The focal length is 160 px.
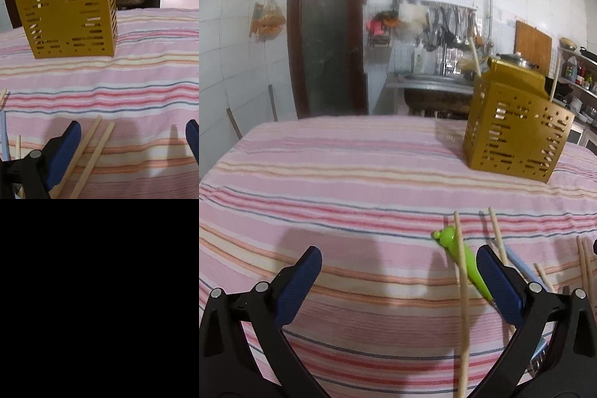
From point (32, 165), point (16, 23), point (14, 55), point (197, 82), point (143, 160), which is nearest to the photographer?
point (32, 165)

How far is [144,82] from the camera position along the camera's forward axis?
0.189 m

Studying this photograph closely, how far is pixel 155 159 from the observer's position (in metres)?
0.127

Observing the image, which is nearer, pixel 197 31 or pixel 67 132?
pixel 67 132

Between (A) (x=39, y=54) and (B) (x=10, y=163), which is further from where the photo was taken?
(A) (x=39, y=54)

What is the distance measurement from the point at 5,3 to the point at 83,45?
1.753 m

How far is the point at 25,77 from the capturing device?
24.1cm

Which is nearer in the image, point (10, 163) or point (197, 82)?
point (10, 163)

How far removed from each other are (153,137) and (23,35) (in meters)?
0.382

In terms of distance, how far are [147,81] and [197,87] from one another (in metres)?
0.064

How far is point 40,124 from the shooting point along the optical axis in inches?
6.92

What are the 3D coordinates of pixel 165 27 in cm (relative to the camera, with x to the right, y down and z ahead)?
(12.7, -14.2, 27.4)

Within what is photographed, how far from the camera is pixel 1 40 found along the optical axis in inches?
14.82

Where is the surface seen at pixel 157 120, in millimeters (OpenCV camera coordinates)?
(57, 22, 152)

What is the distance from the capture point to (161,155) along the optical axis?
12.8 centimetres

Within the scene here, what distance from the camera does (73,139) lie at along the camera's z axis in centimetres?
10.9

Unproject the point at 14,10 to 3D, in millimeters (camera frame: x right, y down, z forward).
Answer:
(-985, -899, 1385)

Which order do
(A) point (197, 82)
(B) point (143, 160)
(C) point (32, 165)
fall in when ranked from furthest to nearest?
(A) point (197, 82)
(B) point (143, 160)
(C) point (32, 165)

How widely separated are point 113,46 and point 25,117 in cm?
16.6

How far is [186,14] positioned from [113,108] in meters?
0.314

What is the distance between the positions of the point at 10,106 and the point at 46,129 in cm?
7.9

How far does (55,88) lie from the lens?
211 mm

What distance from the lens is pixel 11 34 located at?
0.389m
